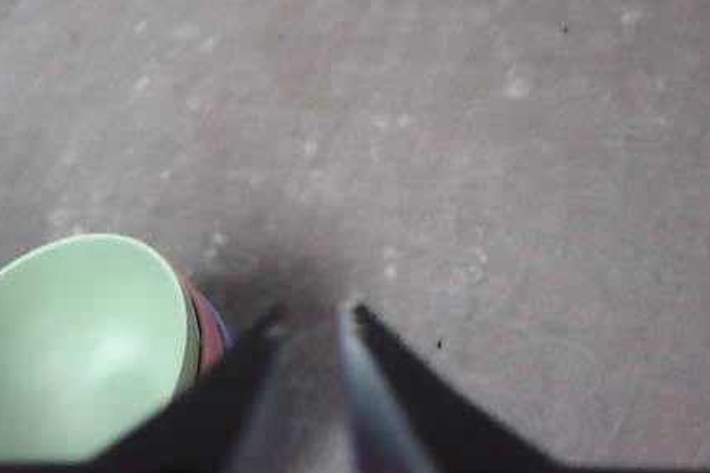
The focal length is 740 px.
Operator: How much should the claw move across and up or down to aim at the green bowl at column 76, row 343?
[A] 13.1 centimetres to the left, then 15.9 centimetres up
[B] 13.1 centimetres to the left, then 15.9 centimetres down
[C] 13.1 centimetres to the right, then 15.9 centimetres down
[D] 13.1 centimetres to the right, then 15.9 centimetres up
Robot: B
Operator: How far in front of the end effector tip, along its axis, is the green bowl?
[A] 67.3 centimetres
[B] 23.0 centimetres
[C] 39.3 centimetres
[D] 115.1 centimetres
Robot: B
